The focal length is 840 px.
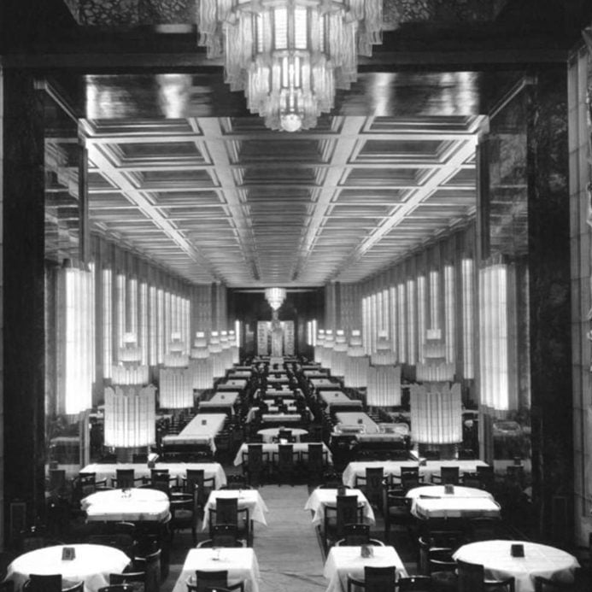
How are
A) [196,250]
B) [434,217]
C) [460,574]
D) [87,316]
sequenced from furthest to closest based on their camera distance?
[196,250] > [434,217] > [87,316] > [460,574]

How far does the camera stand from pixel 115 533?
9364mm

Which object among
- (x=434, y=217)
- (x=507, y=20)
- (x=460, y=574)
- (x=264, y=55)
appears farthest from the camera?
(x=434, y=217)

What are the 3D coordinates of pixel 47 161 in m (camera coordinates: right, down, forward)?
(-3.11, -1.68, 10.57)

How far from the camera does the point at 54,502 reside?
395 inches

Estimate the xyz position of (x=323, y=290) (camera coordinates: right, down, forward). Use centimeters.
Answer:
(182, -34, 5619)

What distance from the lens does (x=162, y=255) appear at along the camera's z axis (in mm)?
31251

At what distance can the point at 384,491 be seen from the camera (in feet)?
40.5

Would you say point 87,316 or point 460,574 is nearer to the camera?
point 460,574

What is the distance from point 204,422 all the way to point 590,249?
13000 millimetres

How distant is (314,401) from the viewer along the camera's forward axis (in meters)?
28.4

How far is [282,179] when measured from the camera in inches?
636

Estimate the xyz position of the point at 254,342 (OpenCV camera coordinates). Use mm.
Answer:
(-3254, 3729, 66862)

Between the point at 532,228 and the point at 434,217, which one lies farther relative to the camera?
the point at 434,217

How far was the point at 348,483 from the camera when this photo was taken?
14241mm

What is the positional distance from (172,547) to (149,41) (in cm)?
685

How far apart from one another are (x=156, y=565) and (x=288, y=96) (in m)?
4.76

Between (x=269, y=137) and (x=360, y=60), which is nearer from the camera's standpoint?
(x=360, y=60)

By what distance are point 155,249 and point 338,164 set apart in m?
15.3

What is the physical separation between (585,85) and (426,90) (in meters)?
2.11

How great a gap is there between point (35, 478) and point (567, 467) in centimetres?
577

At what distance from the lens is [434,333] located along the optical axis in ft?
57.8

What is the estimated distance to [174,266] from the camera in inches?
1418
